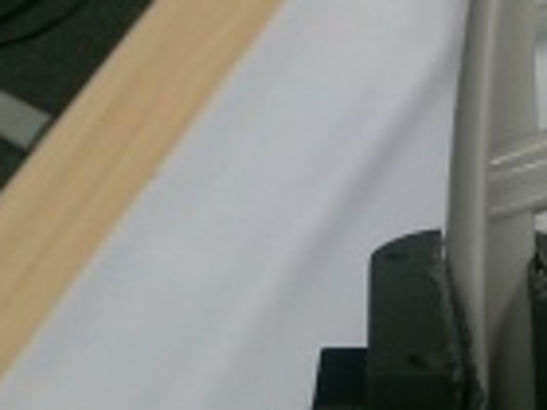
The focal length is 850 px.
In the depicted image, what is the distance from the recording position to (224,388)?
34.0 cm

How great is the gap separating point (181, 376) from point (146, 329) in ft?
0.098

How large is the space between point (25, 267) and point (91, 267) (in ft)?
0.179

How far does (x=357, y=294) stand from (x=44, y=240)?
18.1 centimetres

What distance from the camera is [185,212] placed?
1.283 feet

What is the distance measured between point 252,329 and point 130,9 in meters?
1.262

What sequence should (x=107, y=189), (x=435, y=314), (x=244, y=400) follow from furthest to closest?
(x=107, y=189) > (x=244, y=400) > (x=435, y=314)

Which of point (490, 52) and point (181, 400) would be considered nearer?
point (490, 52)

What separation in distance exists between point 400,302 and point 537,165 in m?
0.022

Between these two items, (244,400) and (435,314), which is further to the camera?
(244,400)

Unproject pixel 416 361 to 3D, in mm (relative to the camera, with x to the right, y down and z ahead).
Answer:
(14, 15, 78)

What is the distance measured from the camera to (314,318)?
33.8cm

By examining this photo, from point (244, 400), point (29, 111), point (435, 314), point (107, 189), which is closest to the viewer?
point (435, 314)

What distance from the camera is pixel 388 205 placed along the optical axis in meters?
0.349

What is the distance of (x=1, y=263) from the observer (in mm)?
445

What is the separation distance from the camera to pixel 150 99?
0.459 m

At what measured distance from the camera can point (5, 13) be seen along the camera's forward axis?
165.7 cm

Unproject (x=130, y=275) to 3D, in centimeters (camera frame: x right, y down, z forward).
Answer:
(-6.1, 3.2, 38.7)

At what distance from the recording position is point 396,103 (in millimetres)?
372

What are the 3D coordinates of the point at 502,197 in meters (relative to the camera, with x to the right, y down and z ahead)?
(0.026, -0.001, 0.093)

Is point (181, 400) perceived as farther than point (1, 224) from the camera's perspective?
No

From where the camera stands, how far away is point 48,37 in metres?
1.575

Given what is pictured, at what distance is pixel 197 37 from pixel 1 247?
0.486 ft
